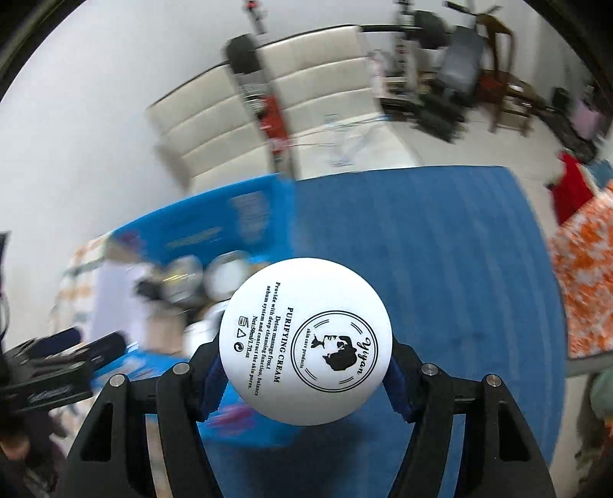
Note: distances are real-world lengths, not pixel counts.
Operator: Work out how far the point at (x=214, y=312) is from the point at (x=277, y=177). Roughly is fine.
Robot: 168 millimetres
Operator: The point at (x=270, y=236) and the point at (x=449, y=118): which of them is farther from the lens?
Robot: the point at (x=449, y=118)
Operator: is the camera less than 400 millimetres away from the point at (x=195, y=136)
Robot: no
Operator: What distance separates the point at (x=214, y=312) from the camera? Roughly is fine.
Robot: 259 millimetres
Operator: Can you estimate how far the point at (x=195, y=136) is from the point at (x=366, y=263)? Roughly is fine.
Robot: 908 millimetres
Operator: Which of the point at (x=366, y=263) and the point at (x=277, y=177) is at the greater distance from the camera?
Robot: the point at (x=366, y=263)
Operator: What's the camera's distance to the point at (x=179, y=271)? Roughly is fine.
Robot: 274 millimetres
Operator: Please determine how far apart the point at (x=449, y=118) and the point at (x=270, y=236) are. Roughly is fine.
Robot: 1477 millimetres
